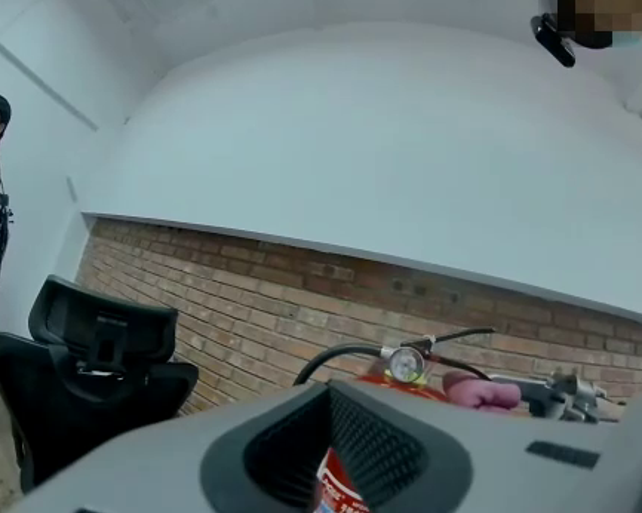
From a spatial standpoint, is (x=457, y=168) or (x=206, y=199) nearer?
(x=457, y=168)

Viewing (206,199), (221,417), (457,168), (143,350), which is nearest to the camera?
(221,417)

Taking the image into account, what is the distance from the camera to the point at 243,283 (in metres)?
0.87

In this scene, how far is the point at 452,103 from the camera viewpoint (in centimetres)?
75.0

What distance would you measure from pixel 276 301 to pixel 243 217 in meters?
0.34

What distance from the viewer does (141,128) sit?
1.38m

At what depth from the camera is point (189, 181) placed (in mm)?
947

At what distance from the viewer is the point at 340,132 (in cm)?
81.4

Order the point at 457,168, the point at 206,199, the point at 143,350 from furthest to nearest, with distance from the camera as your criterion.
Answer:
1. the point at 206,199
2. the point at 457,168
3. the point at 143,350

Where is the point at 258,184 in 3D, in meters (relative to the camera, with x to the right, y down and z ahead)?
(-0.237, -0.276, 0.824)

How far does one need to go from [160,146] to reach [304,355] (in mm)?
1462

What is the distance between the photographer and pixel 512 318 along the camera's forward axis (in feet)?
1.95

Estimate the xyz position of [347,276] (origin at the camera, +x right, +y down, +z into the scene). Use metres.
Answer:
(0.094, 0.071, 0.782)

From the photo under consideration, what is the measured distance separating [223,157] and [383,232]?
2.577 ft

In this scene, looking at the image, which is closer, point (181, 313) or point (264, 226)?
point (264, 226)

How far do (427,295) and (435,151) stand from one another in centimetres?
50.1

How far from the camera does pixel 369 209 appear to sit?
26.88 inches

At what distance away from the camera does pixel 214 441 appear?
53mm

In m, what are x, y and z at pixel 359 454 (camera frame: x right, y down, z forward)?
(0.016, 0.084, 0.074)

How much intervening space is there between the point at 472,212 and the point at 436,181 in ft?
0.50

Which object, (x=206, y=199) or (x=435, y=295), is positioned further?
(x=206, y=199)

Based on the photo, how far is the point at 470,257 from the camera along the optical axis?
0.57 metres
